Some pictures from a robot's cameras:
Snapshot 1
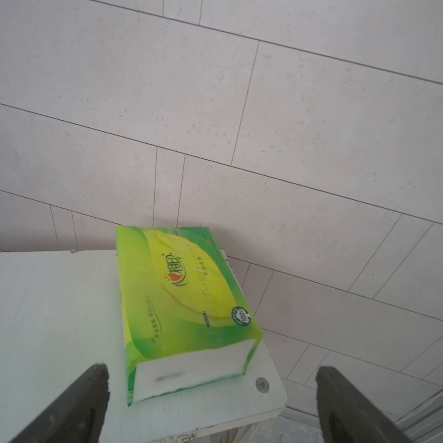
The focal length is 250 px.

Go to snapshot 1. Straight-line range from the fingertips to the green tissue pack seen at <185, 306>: 9 cm.
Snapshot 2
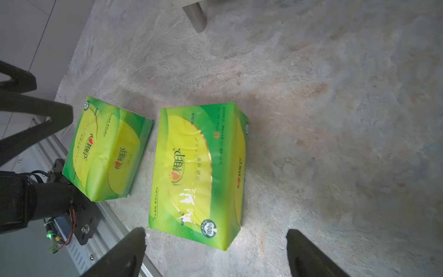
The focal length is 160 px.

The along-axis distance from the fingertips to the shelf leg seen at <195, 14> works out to 24 cm.
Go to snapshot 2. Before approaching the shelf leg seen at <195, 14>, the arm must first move 3 cm to the left and 15 cm up.
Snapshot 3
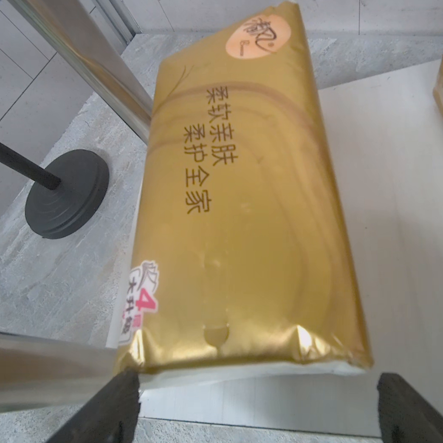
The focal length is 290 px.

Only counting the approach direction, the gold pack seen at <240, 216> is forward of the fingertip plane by 3 cm.
